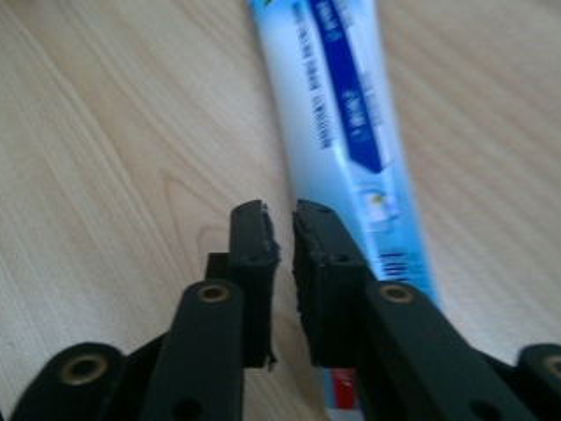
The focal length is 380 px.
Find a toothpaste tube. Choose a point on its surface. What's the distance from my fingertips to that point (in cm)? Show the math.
Where the fingertips would meet: pixel (276, 232), depth ≈ 11.2 cm
Toothpaste tube: pixel (319, 42), depth ≈ 14.0 cm
Ahead = object depth − fingertip depth = 14.0 − 11.2 = 2.8 cm
Right of the fingertips ≈ 1.8 cm
Down from the fingertips ≈ -6.8 cm
Straight-line distance = √(ahead² + right² + down²) = √(2.8² + 1.8² + (-6.8)²) = 7.6 cm
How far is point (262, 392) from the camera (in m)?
0.131
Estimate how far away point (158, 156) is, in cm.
16.6
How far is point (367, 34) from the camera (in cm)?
14.1
